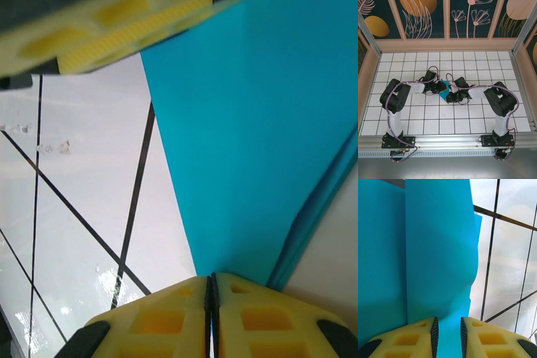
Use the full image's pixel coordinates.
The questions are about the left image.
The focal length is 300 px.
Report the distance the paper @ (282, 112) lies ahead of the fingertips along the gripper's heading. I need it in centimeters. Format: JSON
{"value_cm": 0.5}
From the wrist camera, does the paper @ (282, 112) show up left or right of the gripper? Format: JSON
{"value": "right"}
